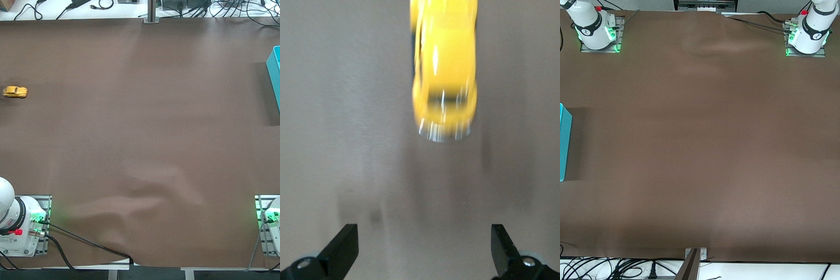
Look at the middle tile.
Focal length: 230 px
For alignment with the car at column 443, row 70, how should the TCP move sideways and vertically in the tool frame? Translate 13 mm to the right and 107 mm up.
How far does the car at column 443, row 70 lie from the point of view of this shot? Maybe 133 mm.
